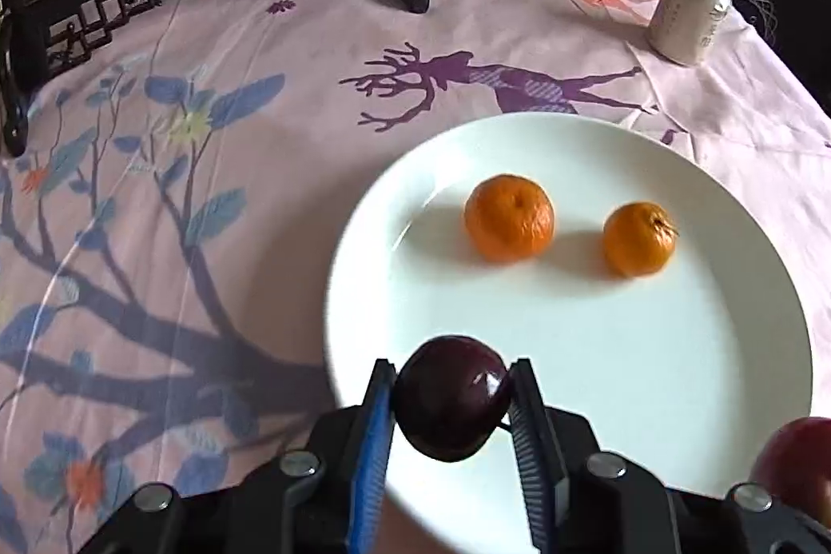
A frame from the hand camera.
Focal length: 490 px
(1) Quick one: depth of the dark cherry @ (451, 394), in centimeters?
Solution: Looks like 10.8 cm.
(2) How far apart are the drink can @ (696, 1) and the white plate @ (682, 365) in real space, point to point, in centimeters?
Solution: Estimated: 32.0 cm.
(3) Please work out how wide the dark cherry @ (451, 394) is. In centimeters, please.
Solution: Around 2.7 cm, I'd say.
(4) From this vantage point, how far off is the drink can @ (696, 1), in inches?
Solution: The drink can @ (696, 1) sits about 14.0 in away.
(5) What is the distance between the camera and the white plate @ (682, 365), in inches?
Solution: Depth: 9.2 in.
